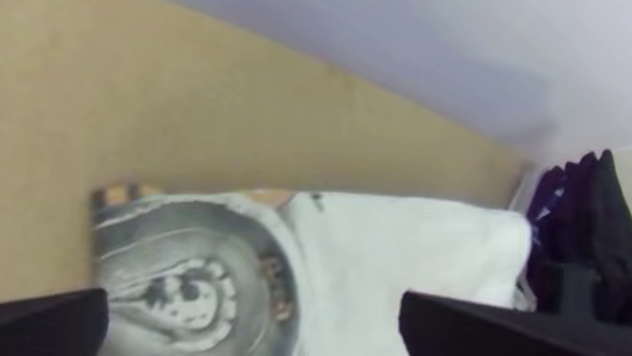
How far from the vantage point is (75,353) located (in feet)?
0.278

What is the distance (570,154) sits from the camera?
1.144m

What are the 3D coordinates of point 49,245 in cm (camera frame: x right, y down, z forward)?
(-18.1, 4.7, 30.6)

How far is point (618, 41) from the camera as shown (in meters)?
0.654

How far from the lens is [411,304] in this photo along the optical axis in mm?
109

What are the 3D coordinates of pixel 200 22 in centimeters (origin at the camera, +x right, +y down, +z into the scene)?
(-10.2, -14.1, 42.5)

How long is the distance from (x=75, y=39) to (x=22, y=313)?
13.20 inches

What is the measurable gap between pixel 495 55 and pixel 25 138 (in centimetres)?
66.2

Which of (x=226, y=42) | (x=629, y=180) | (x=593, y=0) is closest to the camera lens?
(x=226, y=42)

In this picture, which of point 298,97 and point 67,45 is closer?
point 67,45

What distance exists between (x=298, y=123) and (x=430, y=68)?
1.234 feet

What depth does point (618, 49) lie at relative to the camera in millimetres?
675

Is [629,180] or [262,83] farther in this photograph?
[629,180]

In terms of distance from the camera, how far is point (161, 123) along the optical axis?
0.382m

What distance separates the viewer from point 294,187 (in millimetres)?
459

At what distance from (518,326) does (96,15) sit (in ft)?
1.267

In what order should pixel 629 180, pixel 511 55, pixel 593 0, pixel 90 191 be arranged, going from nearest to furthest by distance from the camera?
pixel 90 191
pixel 593 0
pixel 511 55
pixel 629 180

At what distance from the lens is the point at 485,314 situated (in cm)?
8.2

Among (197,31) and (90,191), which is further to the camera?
(197,31)

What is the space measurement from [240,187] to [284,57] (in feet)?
0.476

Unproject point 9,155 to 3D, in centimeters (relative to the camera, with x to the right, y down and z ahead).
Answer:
(-21.0, -1.6, 29.8)

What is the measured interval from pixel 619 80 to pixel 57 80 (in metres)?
0.867

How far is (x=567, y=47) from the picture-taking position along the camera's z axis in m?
0.687
